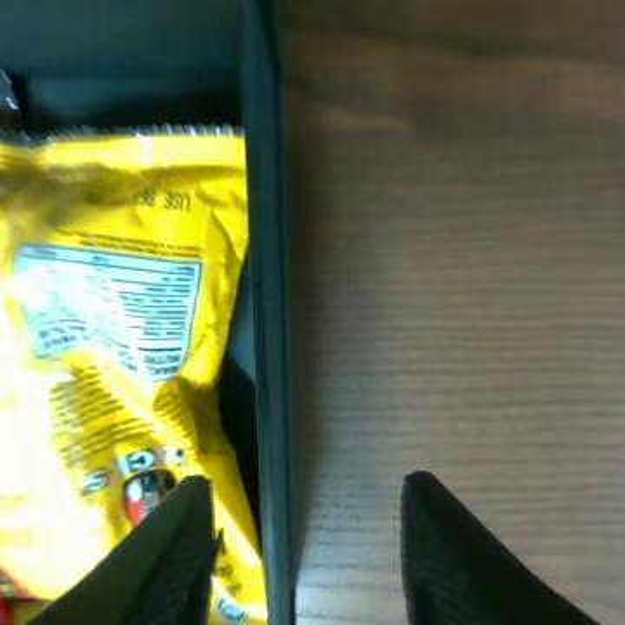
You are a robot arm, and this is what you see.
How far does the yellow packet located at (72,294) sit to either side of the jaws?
5.2 centimetres left
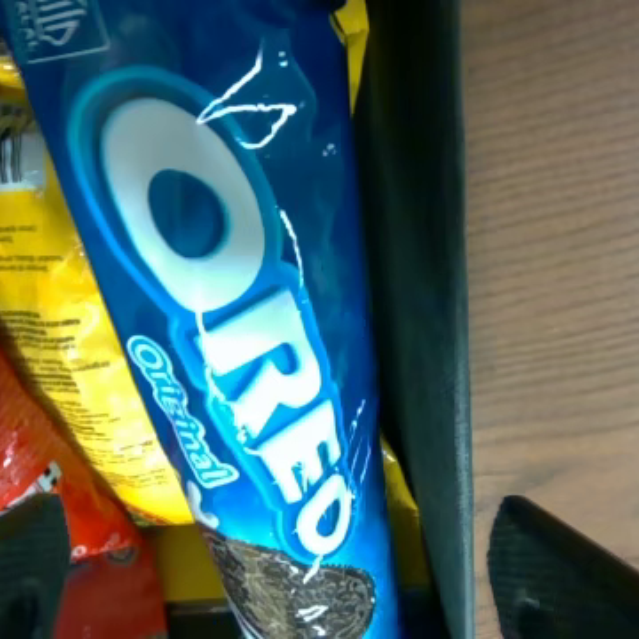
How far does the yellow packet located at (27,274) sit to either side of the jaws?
5.1 centimetres left
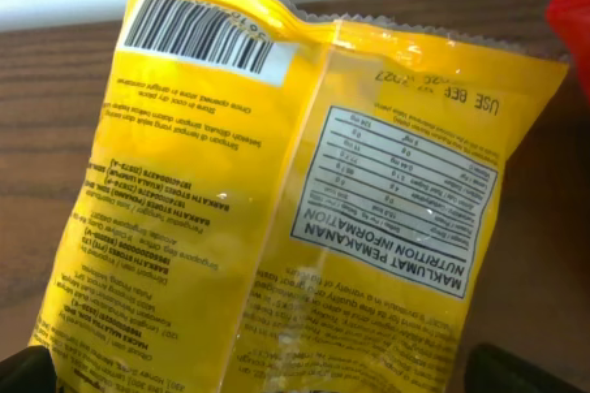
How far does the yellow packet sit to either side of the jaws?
0.5 centimetres right
